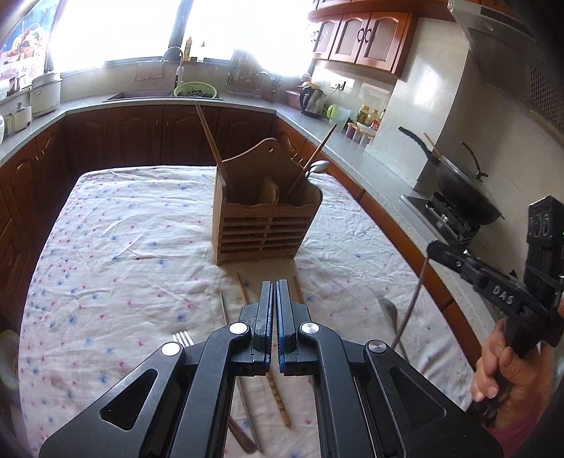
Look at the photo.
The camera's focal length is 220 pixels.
* **camera range to pixel (329, 189) (millimeters):** 632
* **shallower of pixel (166, 91) and pixel (147, 313):** pixel (147, 313)
* **pixel (398, 220) distance to camera (millimeters):** 546
* **lens-to-pixel (156, 245) distance (millimeters):** 325
* **estimated depth of pixel (268, 404) (millimeters):** 194
* **pixel (252, 136) distance to camera (millimeters):** 1352
